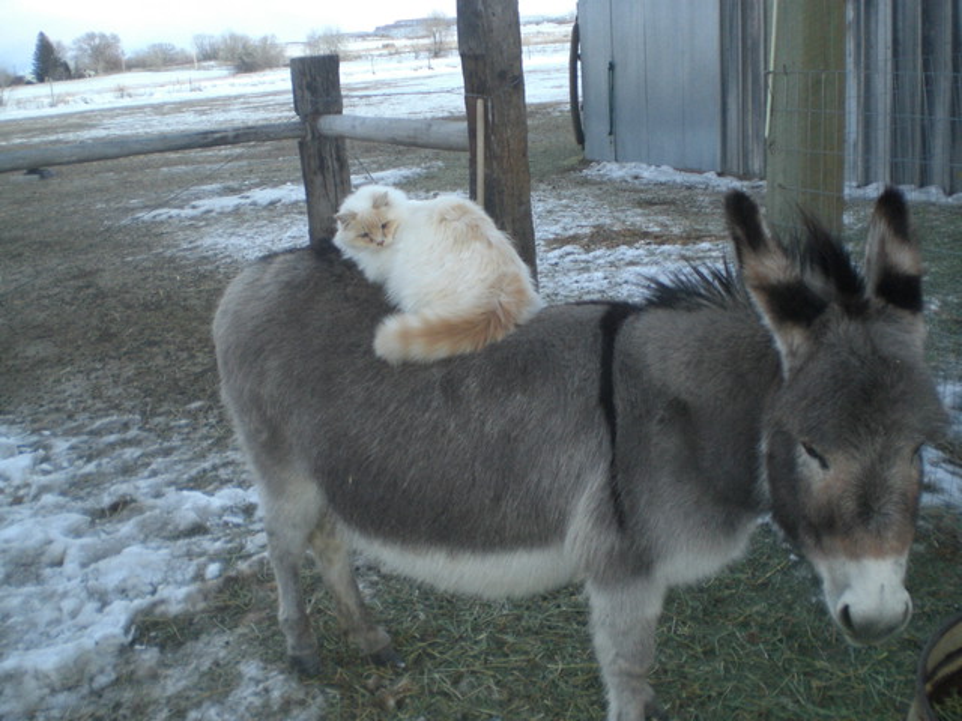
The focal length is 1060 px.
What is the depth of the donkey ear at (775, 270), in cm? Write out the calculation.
Endpoints: (731, 190), (807, 352)
Real size ≈ 27.6 cm
Size in the image = sqrt((807 - 731)^2 + (352 - 190)^2) = 179 px
Distance = focal length * real size / size in the image = 1060 * 27.6 / 179 = 163.4 cm
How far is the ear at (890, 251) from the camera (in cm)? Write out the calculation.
Endpoints: (892, 186), (895, 308)
Real size ≈ 19.2 cm
Size in the image = sqrt((895 - 892)^2 + (308 - 186)^2) = 122 px
Distance = focal length * real size / size in the image = 1060 * 19.2 / 122 = 166.8 cm
